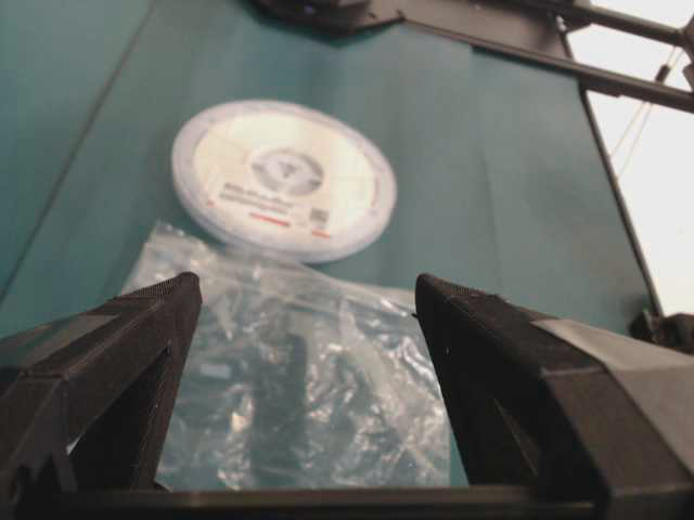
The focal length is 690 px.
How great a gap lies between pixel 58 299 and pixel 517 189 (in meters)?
0.401

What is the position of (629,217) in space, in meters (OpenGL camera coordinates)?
(0.271, 0.036, -0.632)

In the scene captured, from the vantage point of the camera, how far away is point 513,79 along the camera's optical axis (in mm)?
762

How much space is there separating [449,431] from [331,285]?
131 millimetres

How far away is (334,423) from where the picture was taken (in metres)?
0.415

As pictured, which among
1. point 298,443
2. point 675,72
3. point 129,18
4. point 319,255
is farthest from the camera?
point 675,72

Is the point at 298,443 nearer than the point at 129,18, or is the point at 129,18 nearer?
the point at 298,443

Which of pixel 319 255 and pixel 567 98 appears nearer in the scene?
pixel 319 255

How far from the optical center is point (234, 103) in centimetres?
59.9

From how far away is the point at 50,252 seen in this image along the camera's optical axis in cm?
46.0

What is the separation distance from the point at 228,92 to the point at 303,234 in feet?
0.625

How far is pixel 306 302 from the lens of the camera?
47.3 centimetres

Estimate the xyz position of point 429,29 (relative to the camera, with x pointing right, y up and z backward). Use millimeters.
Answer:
(109, 260, -792)

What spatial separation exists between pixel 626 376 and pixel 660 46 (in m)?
0.973

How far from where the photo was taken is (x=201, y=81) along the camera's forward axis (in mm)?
629

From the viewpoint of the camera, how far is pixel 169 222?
0.502 meters

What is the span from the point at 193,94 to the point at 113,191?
145 mm

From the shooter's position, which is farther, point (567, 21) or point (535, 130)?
point (567, 21)

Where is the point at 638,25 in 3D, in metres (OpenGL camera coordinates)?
(0.405, 0.308, -0.916)

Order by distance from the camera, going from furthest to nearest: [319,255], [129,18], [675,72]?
[675,72] > [129,18] > [319,255]

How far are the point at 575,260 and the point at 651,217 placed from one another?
0.401 feet

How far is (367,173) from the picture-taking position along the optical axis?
0.575m

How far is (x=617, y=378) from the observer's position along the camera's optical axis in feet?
0.279
